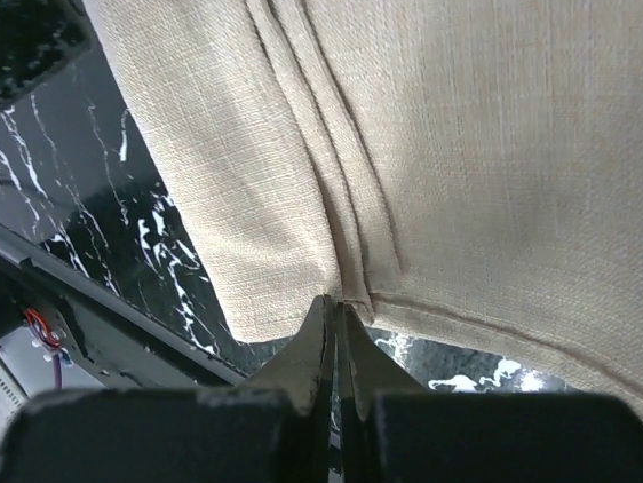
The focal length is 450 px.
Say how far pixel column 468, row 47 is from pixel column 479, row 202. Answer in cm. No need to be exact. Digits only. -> 4
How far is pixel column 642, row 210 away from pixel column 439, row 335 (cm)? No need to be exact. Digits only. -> 7
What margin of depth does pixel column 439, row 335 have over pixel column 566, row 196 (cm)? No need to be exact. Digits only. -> 4
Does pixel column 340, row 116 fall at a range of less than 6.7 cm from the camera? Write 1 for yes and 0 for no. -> 0
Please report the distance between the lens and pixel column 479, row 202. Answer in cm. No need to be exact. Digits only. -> 12
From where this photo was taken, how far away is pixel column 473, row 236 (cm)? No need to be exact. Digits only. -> 12
